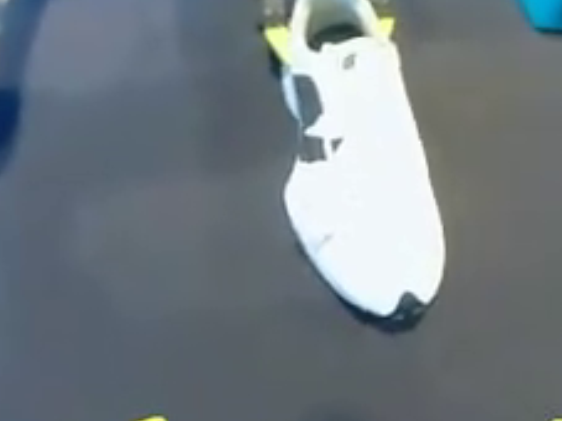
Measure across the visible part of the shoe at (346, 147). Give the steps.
True size ≈ 9.4 cm
Endpoints: (296, 160), (416, 129)
Size in the image = sqrt((416 - 296)^2 + (160 - 129)^2) = 124 px
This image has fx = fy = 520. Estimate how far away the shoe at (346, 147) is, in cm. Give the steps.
Depth = focal length * true size / size in the image = 520 * 9.4 / 124 = 39.4 cm
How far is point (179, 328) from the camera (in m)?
0.394
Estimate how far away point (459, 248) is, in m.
0.429
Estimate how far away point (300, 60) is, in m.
0.407
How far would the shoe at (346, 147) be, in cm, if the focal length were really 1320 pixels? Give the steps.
Depth = focal length * true size / size in the image = 1320 * 9.4 / 124 = 100.1 cm
